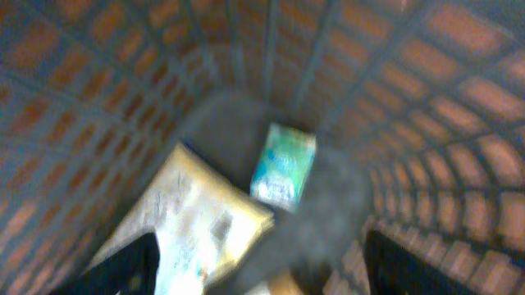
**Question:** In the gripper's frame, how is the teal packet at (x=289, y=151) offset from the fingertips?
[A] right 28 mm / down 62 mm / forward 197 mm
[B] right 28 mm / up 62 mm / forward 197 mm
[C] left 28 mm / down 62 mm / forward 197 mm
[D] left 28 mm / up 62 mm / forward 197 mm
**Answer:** A

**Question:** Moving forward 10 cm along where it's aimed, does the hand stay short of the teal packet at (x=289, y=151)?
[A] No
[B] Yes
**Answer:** B

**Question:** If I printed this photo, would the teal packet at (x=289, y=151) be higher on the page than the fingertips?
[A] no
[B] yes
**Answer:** B

